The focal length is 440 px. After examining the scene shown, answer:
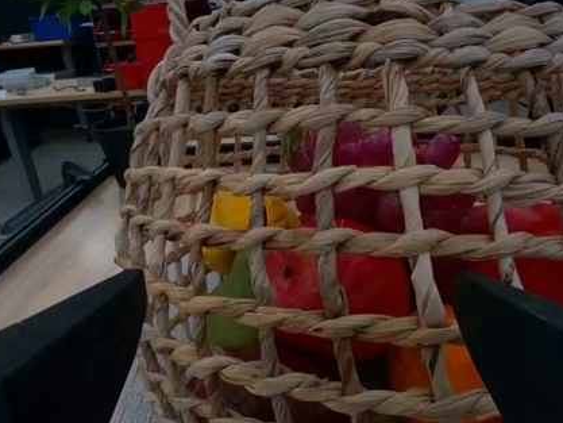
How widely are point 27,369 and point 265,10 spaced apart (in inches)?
5.64

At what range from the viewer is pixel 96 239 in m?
0.530

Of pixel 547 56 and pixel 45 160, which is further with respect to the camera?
pixel 45 160

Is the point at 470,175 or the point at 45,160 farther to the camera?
the point at 45,160

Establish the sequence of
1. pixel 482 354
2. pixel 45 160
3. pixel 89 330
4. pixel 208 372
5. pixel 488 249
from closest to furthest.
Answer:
pixel 89 330 → pixel 482 354 → pixel 488 249 → pixel 208 372 → pixel 45 160

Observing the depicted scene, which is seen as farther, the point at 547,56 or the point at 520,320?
the point at 547,56

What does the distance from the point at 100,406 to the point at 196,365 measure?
7.6cm

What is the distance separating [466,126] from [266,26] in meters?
0.079

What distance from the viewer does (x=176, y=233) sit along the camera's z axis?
165mm

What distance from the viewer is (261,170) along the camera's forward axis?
14.4 cm

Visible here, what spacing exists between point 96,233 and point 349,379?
0.492 m

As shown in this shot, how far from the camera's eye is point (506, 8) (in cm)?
15.6

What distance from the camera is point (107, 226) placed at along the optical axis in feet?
1.854

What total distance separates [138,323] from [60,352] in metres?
0.033

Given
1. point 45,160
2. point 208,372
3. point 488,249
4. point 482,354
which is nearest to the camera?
point 482,354

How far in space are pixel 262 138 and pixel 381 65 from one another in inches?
1.82

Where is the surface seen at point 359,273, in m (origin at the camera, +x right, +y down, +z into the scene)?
(0.025, 0.020, 0.144)

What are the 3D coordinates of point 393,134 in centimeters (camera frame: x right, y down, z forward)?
(3.4, -2.3, 13.4)

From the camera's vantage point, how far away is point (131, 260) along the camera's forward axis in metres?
0.182

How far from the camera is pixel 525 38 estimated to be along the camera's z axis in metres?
0.145

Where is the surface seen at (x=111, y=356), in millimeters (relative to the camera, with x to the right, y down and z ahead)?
(-34, 28, 85)

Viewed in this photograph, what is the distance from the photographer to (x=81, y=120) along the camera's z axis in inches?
178.65

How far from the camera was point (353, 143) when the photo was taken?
7.12 inches
